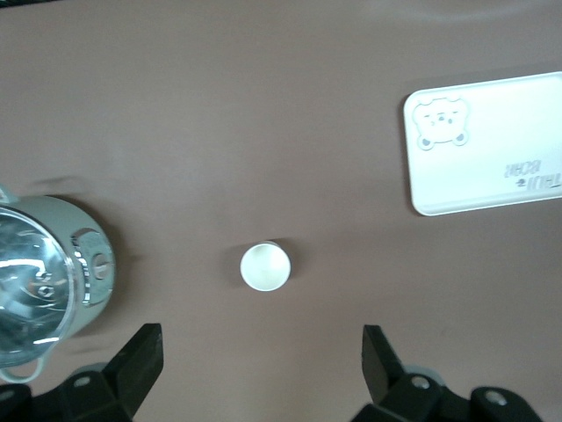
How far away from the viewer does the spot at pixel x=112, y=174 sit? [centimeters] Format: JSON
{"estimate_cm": 60.4}
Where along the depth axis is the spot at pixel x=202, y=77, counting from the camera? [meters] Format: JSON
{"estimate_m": 0.589}
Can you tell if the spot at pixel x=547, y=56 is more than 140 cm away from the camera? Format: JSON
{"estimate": false}
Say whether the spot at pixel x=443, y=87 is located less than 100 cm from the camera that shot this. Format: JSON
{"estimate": true}
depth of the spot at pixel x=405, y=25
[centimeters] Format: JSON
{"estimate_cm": 58.7}
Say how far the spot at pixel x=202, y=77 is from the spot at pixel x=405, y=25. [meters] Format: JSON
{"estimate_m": 0.364}
